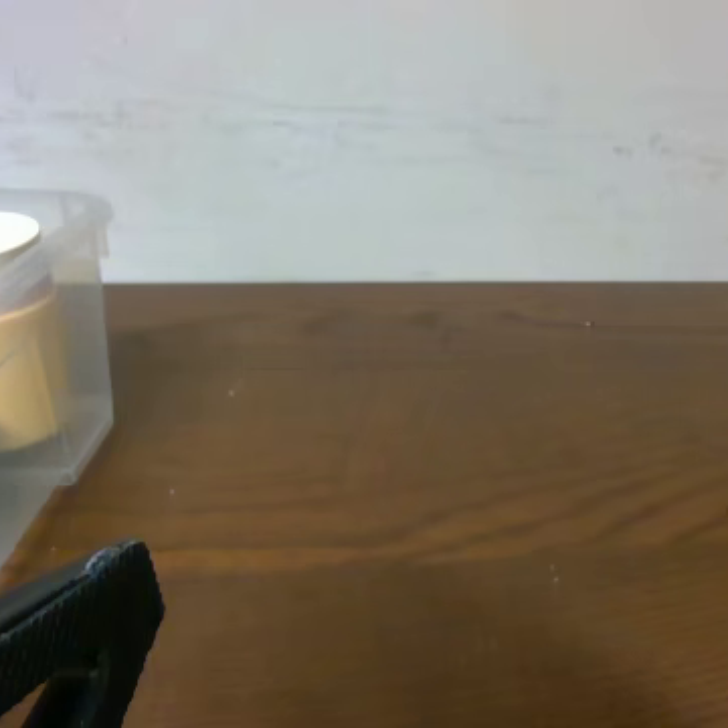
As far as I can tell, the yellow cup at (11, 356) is 0.28 m from the camera.
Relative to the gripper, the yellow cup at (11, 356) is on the left.
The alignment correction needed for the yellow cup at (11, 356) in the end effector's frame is 0.20 m left and 0.04 m down.
